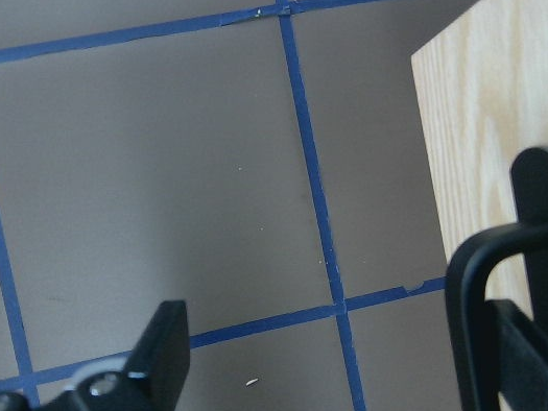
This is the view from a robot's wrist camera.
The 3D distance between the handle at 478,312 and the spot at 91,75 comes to 0.32 m.
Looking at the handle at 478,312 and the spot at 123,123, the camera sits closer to the handle at 478,312.
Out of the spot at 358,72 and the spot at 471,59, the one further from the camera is the spot at 358,72.
